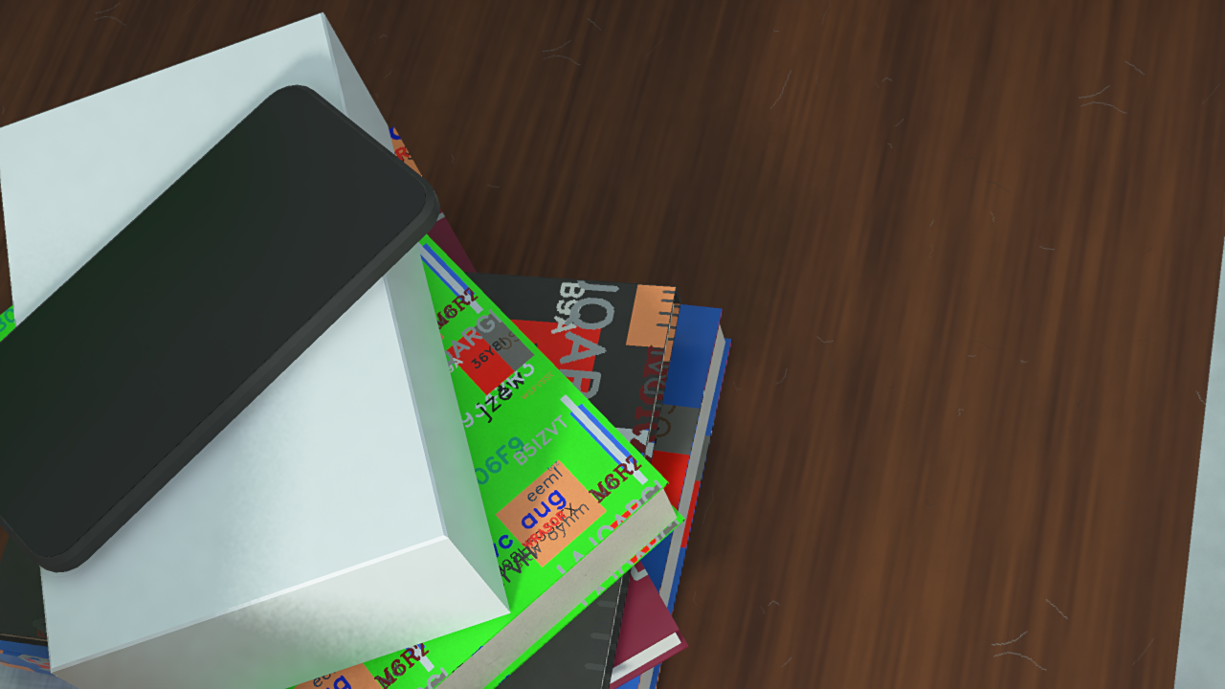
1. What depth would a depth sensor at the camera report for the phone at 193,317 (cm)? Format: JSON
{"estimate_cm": 45.5}
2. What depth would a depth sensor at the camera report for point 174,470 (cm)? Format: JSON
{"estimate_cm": 44.0}
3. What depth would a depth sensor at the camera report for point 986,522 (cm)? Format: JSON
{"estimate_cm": 54.8}
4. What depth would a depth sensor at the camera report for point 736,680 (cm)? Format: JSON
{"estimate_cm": 54.1}
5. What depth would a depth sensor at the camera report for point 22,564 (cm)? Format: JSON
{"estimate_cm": 55.0}
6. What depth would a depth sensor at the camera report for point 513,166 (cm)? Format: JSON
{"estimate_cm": 65.1}
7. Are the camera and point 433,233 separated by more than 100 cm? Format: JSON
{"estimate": false}
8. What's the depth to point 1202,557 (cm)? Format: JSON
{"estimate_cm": 133.6}
